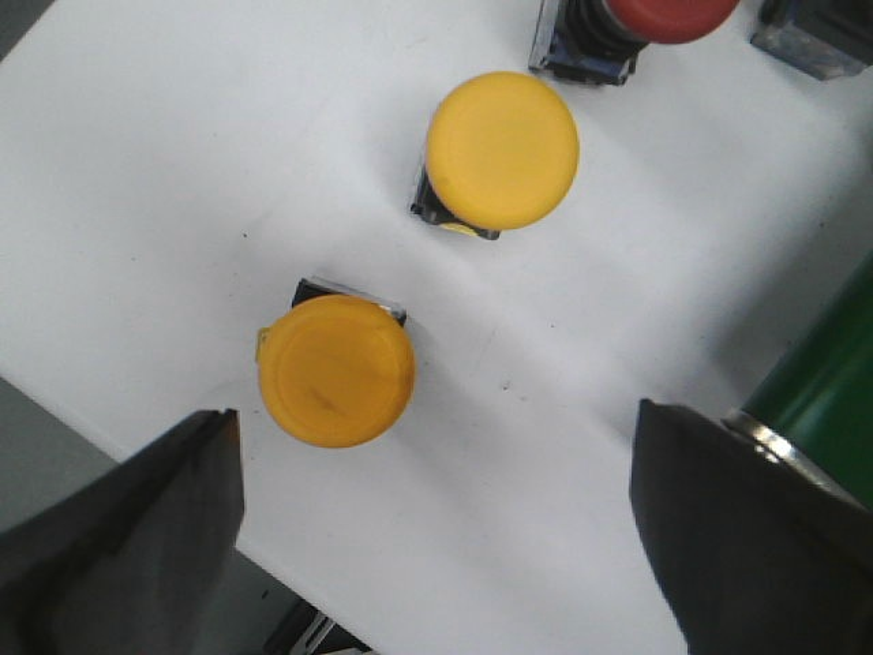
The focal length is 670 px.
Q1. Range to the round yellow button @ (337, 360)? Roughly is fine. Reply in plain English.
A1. From the look of it, the round yellow button @ (337, 360) is 162 millimeters from the camera.

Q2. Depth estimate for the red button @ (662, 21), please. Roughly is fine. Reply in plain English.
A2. The camera is separated from the red button @ (662, 21) by 165 millimeters.

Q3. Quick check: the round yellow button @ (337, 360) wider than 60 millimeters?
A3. No

